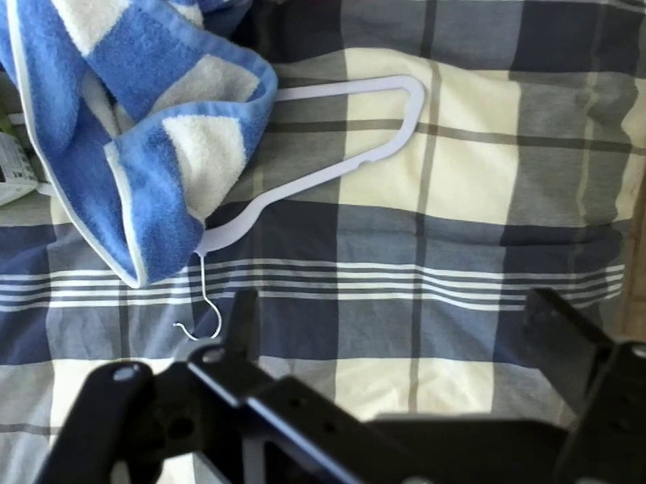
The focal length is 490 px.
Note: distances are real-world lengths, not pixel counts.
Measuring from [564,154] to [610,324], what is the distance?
18.7 cm

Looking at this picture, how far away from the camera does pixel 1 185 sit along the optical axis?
1.363 ft

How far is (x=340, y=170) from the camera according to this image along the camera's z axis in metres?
0.458

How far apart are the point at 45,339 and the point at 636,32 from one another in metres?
0.656

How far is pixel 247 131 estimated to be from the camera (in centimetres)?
40.8

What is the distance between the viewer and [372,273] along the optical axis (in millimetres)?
481

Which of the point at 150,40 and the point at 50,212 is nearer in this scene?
the point at 150,40

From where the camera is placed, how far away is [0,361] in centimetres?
52.5

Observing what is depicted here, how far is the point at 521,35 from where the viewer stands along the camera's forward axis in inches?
17.43

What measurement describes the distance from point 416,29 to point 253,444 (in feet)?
1.397

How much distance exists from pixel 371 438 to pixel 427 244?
403 mm

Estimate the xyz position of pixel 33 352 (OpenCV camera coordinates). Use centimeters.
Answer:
(-31.3, 12.0, 51.9)

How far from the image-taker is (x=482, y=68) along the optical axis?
44.6cm

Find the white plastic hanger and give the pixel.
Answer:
(305, 181)

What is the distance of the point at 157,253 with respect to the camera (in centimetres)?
40.2

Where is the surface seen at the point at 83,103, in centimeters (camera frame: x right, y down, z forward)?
(-19.8, -11.4, 39.8)

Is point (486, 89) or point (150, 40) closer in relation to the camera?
point (150, 40)
